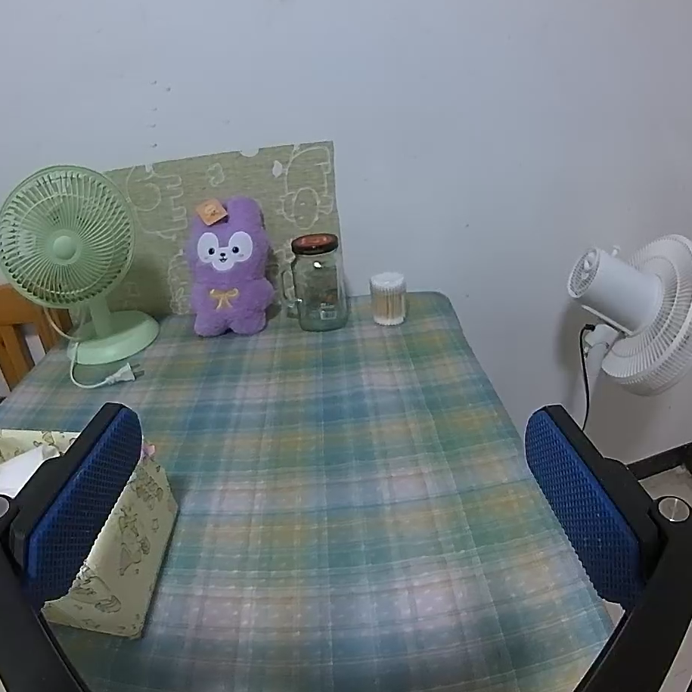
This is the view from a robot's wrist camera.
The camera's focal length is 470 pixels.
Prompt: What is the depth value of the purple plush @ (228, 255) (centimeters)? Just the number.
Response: 71.7

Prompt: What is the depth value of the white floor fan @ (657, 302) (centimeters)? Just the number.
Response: 62.9

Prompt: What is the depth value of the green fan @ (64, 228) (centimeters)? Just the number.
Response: 56.9

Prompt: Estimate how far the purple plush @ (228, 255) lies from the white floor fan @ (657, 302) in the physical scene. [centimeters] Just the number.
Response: 70.4

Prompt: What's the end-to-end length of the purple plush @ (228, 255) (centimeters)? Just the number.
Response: 18.6

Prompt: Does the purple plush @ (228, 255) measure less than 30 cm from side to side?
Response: yes

